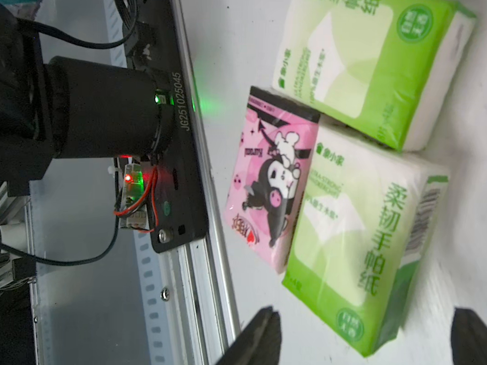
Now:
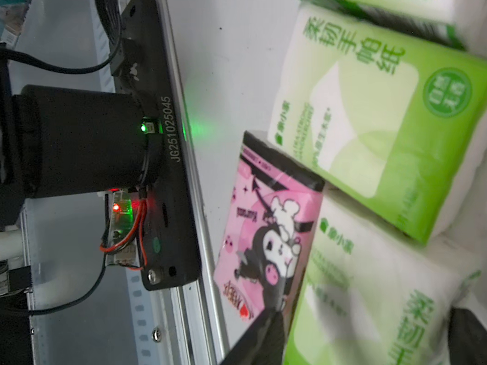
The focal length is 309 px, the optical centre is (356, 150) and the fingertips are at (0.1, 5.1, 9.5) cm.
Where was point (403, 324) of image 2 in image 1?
[383, 212]
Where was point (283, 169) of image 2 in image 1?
[285, 108]
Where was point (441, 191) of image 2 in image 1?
[412, 103]
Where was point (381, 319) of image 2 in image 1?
[366, 213]
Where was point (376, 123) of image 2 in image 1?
[361, 55]
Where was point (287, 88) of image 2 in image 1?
[288, 38]
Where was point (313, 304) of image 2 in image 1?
[311, 214]
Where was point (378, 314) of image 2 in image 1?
[363, 209]
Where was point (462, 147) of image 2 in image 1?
[428, 65]
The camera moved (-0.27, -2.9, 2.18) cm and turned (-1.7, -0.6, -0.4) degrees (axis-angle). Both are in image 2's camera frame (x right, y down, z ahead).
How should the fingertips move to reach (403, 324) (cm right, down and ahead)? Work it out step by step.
Match in image 1: (383, 212)
Lens distortion: small
Without the rotation = (383, 212) rotated by (1.7, 0.6, 0.4) degrees = (386, 203)
Parallax in y = 203 - 324 = -121 px
Pixels from centre = 203 - 150 = 53 px
Depth = (focal length * move down - pixels from centre * move ahead) / parallax = (309 * (-2.9) - 53 * 2.18) / (-121) = (-896.1 - 115.54) / (-121) = -1011.64 / (-121) = 8.4 cm
Right of the camera: about 1.3 cm
Down from the camera: about 4.4 cm
From the fingertips = (right, down, depth) - fingertips = (1.3, 4.4, 8.4) - (0.1, 5.1, 9.5) = (1.2, -0.7, -1.1) cm
Between the fingers? maybe
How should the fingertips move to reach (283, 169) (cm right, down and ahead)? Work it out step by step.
Match in image 1: (285, 108)
Lens distortion: small
Without the rotation = (285, 108) rotated by (1.7, 0.6, 0.4) degrees = (288, 98)
Parallax in y = 98 - 169 = -71 px
Pixels from centre = 98 - 150 = -52 px
Depth = (focal length * move down - pixels from centre * move ahead) / parallax = (309 * (-2.9) - (-52) * 2.18) / (-71) = (-896.1 - (-113.36)) / (-71) = -782.74 / (-71) = 11.0 cm
Right of the camera = (x - centre x) * depth / focal length = (283 - 356) * 11.0 / 309 = -2.6 cm
Down from the camera = (y - centre y) * depth / focal length = (169 - 150) * 11.0 / 309 = 0.7 cm
From the fingertips = (right, down, depth) - fingertips = (-2.6, 0.7, 11.0) - (0.1, 5.1, 9.5) = (-2.7, -4.4, 1.5) cm
Between the fingers? no
